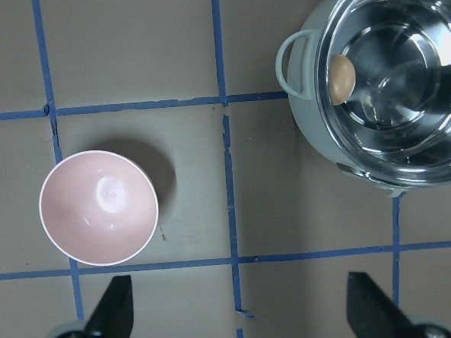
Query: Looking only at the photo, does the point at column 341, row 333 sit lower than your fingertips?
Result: Yes.
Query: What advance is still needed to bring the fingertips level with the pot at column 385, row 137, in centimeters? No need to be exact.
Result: 30 cm.
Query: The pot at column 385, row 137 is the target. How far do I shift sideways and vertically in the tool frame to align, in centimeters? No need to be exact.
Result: Move 21 cm right and 5 cm up.
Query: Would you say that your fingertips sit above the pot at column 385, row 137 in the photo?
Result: No.
